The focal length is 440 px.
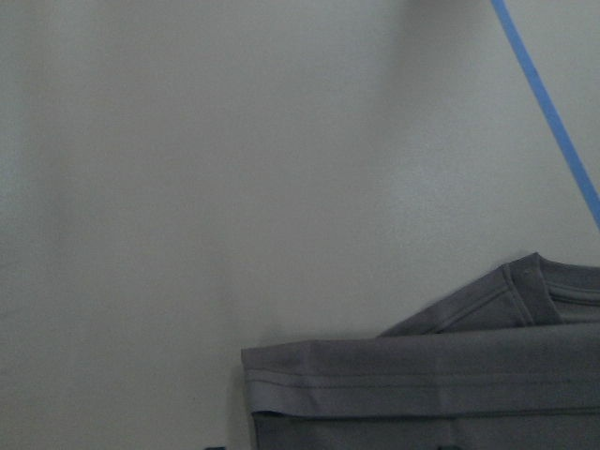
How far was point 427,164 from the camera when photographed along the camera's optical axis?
286mm

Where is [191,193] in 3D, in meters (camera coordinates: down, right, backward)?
(-0.021, -0.069, -0.275)

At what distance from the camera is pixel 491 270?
0.259 metres

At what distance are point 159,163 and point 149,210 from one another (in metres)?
0.033

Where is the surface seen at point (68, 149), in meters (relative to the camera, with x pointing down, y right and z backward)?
(-0.051, -0.151, -0.285)

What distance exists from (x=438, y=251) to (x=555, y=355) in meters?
0.084

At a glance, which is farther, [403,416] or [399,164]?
[399,164]

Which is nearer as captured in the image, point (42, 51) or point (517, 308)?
point (517, 308)

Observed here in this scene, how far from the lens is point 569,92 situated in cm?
30.8

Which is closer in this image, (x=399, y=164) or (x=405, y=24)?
(x=399, y=164)

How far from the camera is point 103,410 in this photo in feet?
0.750

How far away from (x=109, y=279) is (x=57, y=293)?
0.097 feet

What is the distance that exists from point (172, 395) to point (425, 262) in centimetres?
16.1

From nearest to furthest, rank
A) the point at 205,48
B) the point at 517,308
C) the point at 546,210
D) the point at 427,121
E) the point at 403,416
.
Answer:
the point at 403,416, the point at 517,308, the point at 546,210, the point at 427,121, the point at 205,48

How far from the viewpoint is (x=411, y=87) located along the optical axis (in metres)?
0.308

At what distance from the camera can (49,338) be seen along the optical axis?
0.793 feet

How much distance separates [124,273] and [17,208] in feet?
0.272

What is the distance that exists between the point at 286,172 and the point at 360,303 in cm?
9.6

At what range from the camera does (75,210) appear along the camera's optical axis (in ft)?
0.884

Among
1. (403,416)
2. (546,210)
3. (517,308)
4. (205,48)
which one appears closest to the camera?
(403,416)

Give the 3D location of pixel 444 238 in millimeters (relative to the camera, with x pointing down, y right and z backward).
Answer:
(7, 88, -266)

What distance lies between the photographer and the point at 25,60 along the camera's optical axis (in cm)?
31.1

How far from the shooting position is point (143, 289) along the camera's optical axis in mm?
253
